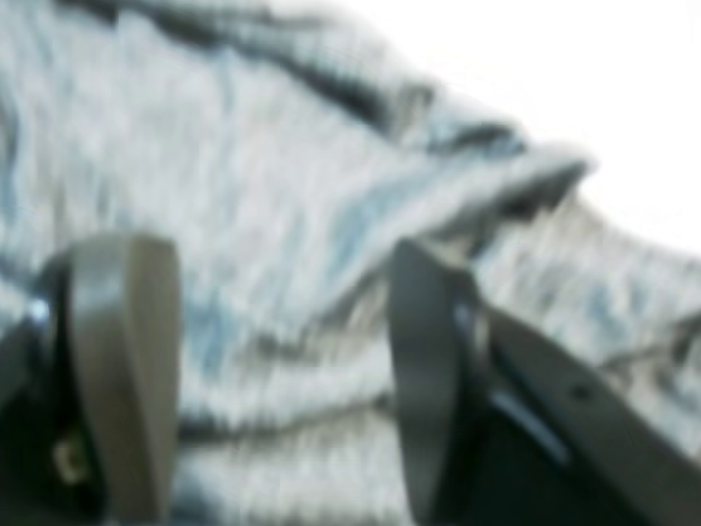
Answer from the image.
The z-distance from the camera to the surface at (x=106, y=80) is 20.4 cm.
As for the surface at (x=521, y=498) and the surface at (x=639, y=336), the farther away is the surface at (x=639, y=336).
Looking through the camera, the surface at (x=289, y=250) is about 20.1 cm away.
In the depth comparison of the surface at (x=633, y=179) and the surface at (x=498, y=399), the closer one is the surface at (x=498, y=399).
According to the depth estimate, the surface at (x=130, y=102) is 20.4 cm from the camera.
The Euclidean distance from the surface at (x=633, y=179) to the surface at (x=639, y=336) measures 5.6 cm.
